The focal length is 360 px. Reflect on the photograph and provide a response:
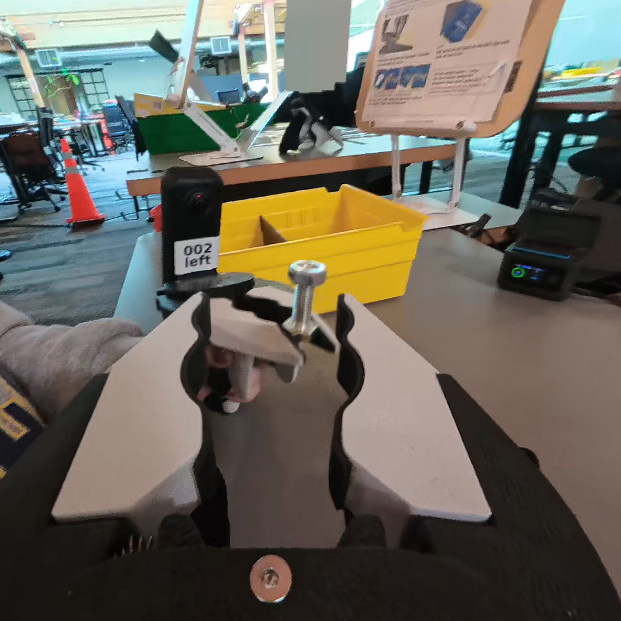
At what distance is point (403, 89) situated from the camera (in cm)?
72.7

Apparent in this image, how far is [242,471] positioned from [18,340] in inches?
9.02

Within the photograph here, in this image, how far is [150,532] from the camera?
0.061 meters

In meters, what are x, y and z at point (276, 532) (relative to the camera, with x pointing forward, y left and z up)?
(0.222, 0.023, -0.141)

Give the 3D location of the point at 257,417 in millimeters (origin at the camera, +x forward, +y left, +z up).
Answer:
(305, 47, -93)

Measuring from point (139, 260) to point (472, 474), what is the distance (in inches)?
26.31

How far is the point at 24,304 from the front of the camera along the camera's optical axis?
1.909 m

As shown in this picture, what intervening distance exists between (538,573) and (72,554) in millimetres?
71

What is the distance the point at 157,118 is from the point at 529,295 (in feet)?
3.494

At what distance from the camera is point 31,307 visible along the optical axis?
1.891 metres

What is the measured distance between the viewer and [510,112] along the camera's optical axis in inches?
23.54

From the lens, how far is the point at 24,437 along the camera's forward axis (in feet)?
0.739

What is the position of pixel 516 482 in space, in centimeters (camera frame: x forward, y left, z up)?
(6.9, -3.7, -3.2)

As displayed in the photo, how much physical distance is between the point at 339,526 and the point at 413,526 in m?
0.191

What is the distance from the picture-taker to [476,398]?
325 mm

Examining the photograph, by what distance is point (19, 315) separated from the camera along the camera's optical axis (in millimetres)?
324

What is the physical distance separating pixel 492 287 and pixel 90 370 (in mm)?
478

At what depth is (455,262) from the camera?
0.575 m
